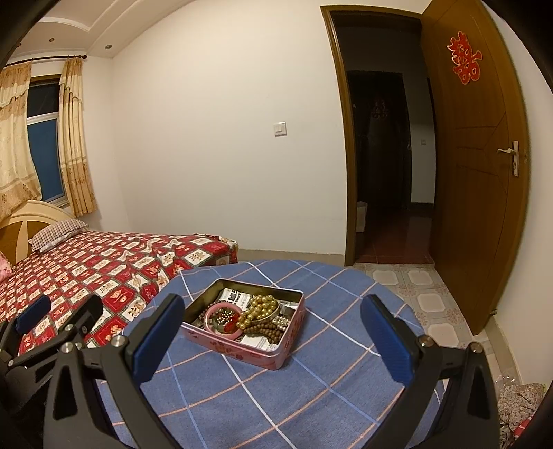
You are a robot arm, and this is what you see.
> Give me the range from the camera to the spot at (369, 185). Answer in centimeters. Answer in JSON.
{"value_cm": 269}
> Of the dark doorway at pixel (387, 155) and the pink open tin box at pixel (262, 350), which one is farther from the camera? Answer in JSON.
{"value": "dark doorway"}
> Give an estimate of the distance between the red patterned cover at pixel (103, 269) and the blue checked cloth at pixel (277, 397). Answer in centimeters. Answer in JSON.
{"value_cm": 79}
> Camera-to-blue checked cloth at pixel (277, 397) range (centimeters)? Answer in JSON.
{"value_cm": 23}
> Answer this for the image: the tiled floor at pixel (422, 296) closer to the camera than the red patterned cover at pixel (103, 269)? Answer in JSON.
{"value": false}
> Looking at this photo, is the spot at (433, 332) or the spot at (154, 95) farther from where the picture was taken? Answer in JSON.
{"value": "spot at (154, 95)"}
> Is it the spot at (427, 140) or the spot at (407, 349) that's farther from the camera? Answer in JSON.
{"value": "spot at (427, 140)"}
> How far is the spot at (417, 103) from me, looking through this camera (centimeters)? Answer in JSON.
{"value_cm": 198}
